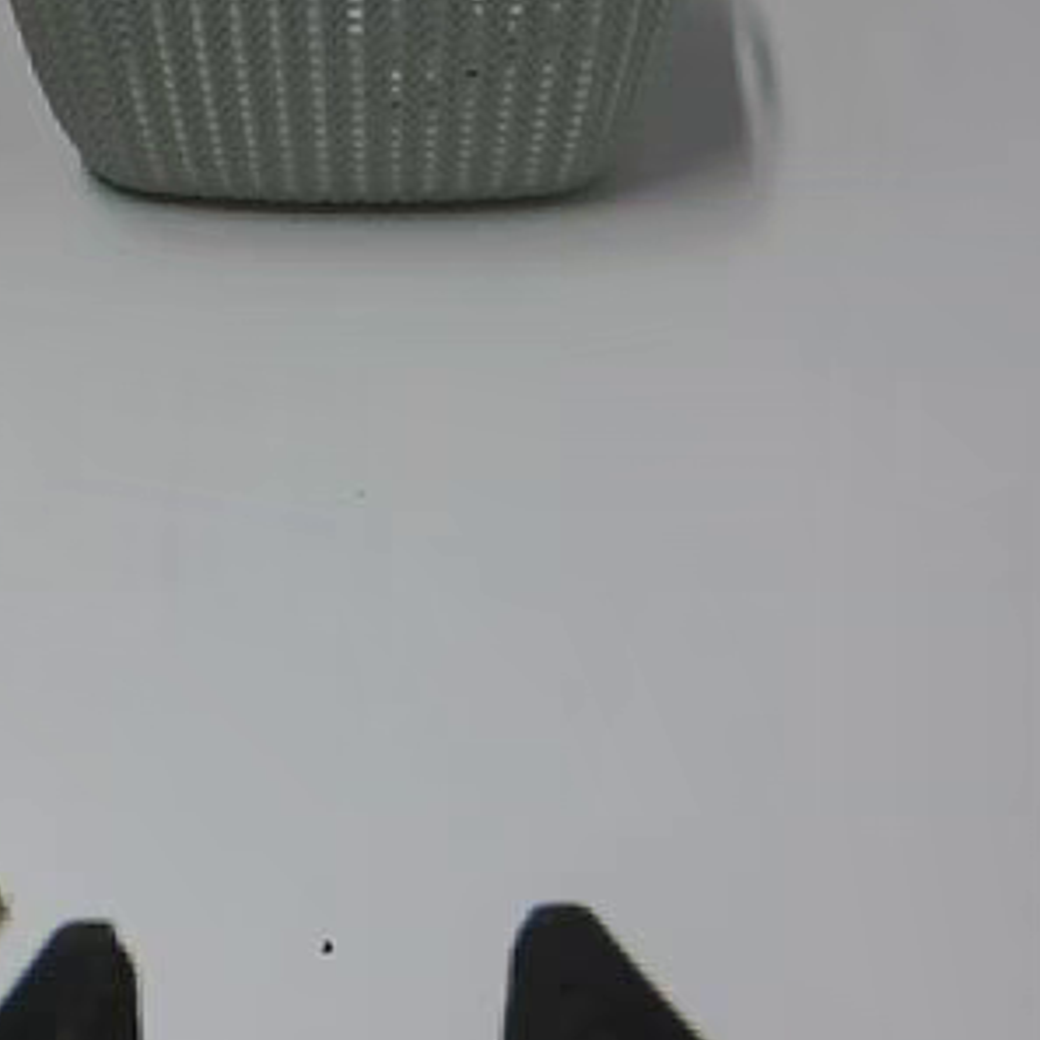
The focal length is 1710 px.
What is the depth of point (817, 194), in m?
0.53
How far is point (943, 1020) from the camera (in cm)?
36.0
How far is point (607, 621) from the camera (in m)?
0.43
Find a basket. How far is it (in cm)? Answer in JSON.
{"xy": [337, 61], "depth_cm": 48.0}
